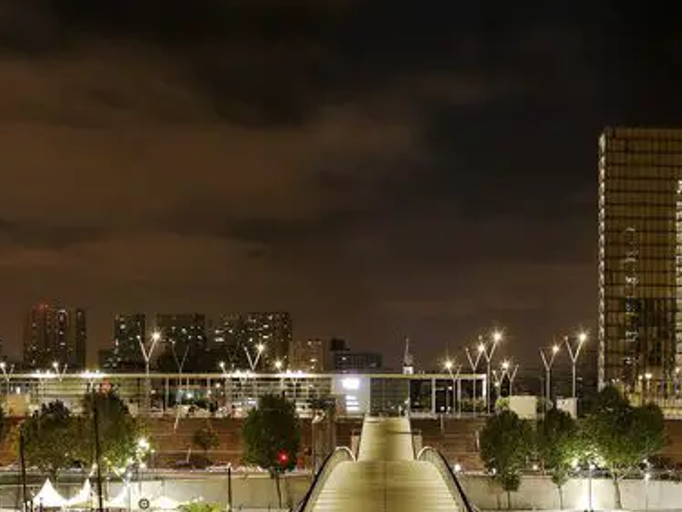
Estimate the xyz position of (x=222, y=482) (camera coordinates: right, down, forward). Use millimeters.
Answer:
(-6830, 12994, 79042)

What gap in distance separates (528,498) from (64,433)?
1050 inches

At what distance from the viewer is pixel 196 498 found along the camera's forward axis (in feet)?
254

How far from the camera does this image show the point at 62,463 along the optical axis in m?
76.3

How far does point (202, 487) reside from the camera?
78.0 meters

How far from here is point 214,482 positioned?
78.9 m

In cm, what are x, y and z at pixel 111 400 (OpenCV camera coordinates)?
(-1318, 830, 7874)

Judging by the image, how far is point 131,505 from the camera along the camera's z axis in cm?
7336

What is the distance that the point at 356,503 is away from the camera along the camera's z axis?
48.1 m

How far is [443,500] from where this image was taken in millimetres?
49405

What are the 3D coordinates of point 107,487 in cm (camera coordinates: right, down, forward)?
(-1293, 1286, 7587)

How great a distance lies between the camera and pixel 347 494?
50.9 metres

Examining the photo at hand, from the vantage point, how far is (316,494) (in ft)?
160
